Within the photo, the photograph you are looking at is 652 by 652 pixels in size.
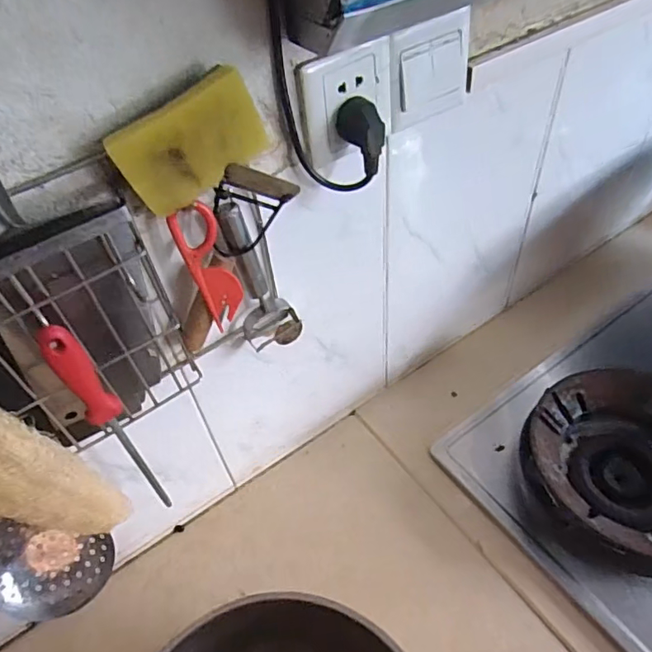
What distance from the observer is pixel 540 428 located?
62.7 centimetres

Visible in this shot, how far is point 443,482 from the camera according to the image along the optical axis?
2.177ft

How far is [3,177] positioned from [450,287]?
0.531m

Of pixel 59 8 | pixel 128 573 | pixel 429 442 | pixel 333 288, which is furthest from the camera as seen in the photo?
pixel 429 442

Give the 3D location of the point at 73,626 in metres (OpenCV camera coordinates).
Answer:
(-0.278, 0.329, 0.584)

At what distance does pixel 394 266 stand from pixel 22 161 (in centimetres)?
38.6

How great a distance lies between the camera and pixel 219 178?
0.373 m

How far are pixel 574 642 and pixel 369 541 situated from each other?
23.1cm

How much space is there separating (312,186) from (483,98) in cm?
20.2

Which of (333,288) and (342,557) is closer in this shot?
(333,288)

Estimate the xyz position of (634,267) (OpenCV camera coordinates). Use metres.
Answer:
(0.490, -0.093, 0.846)

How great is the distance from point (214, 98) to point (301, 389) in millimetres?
386

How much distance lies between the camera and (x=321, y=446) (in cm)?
71.4

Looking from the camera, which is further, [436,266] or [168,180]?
[436,266]

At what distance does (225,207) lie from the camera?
0.401m

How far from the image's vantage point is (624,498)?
0.628m

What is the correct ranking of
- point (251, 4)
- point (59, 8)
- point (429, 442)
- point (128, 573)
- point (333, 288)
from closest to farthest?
point (59, 8) → point (251, 4) → point (333, 288) → point (128, 573) → point (429, 442)

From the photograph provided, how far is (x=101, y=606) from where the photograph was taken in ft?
1.952

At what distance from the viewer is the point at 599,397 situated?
67.0cm

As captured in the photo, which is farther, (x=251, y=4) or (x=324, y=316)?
(x=324, y=316)

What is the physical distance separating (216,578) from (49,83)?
53.5 centimetres

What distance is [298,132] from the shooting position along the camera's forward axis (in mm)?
415

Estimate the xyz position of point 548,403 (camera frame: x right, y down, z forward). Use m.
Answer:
(0.271, 0.094, 0.648)
